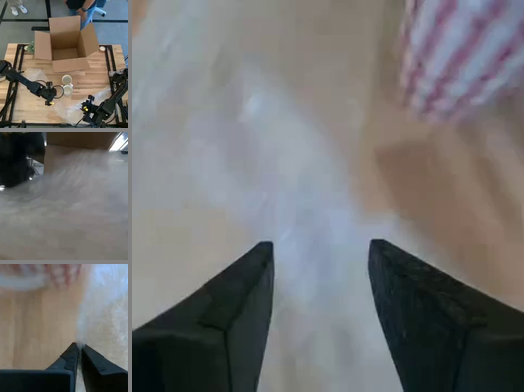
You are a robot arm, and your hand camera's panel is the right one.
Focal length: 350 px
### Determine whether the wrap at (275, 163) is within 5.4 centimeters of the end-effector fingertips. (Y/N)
N

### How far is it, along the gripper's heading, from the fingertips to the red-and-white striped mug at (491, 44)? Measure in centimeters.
7.5

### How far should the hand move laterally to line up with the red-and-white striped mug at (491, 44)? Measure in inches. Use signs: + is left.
-3.0

